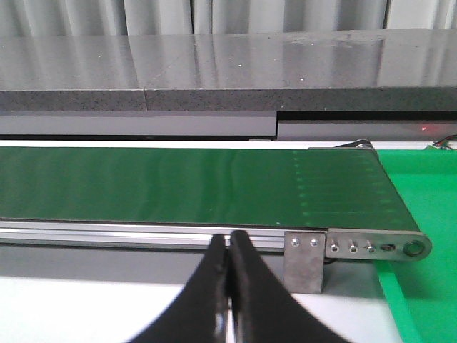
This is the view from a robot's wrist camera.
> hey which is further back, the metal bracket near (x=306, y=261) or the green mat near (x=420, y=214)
The green mat
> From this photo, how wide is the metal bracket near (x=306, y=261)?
About 3.3 centimetres
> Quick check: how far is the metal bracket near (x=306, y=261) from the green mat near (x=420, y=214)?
About 19.5 centimetres
